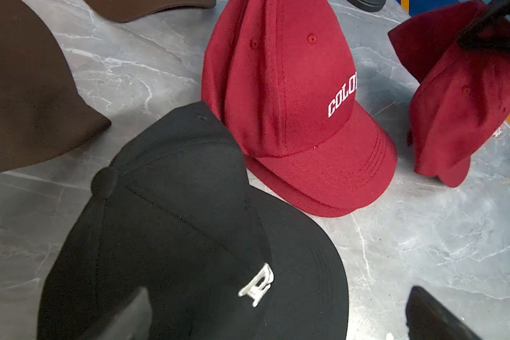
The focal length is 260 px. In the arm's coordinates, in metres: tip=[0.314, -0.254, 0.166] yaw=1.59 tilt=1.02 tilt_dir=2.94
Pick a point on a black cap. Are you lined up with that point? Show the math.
Black cap: at (236, 263)
Where the gripper would land if it went straight down: (236, 305)
Gap right in the picture ≈ -0.007 m
Gap up in the picture ≈ 0.019 m
Picture right, in the arm's axes = (cos(yaw), sin(yaw)) = (cos(1.59), sin(1.59)) = (-0.019, 1.000)
Picture up, in the arm's axes = (-sin(yaw), cos(yaw)) = (-1.000, -0.019)
Move = gap right · picture right + gap up · picture up = -0.007 · (-0.019, 1.000) + 0.019 · (-1.000, -0.019) = (-0.019, -0.007) m
Goal = tip + move = (0.314, -0.254) + (-0.019, -0.007) = (0.295, -0.261) m
Distance to move = √((-0.019)² + (-0.007)²) = 0.02025 m
Lined up (within 0.02 m)? 0.02025 ≥ 0.02, so no
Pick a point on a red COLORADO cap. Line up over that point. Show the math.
Red COLORADO cap: at (471, 90)
Where the gripper would land if it went straight down: (236, 305)
Gap right in the picture ≈ 0.231 m
Gap up in the picture ≈ 0.191 m
Picture right, in the arm's axes = (cos(yaw), sin(yaw)) = (cos(1.59), sin(1.59)) = (-0.019, 1.000)
Picture up, in the arm's axes = (-sin(yaw), cos(yaw)) = (-1.000, -0.019)
Move = gap right · picture right + gap up · picture up = 0.231 · (-0.019, 1.000) + 0.191 · (-1.000, -0.019) = (-0.195, 0.227) m
Goal = tip + move = (0.314, -0.254) + (-0.195, 0.227) = (0.119, -0.027) m
Distance to move = √((-0.195)² + 0.227²) = 0.299 m
Lined up already (within 0.02 m)? 0.299 ≥ 0.02, so no
